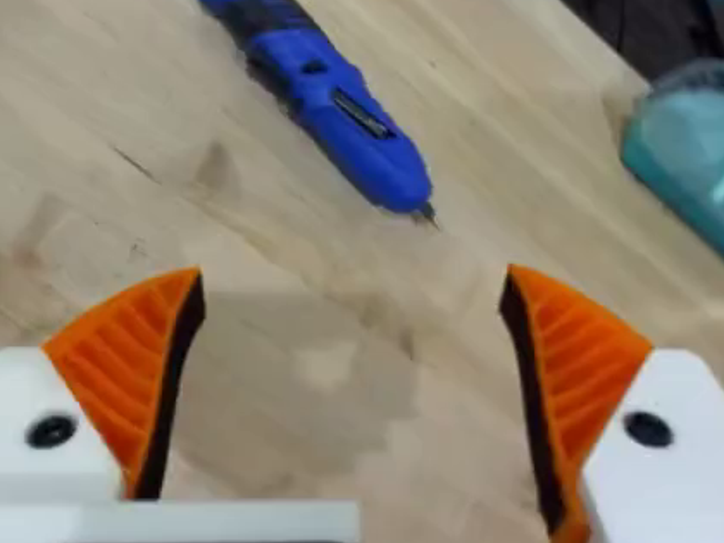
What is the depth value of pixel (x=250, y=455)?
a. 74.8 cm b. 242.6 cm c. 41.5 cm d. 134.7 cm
c

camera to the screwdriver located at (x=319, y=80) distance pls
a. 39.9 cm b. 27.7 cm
a

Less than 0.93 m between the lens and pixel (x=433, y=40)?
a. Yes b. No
a

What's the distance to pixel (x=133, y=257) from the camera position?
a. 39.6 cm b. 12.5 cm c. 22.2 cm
a

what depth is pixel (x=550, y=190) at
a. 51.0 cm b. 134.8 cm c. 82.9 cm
a

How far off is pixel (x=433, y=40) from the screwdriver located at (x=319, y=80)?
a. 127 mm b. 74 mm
a

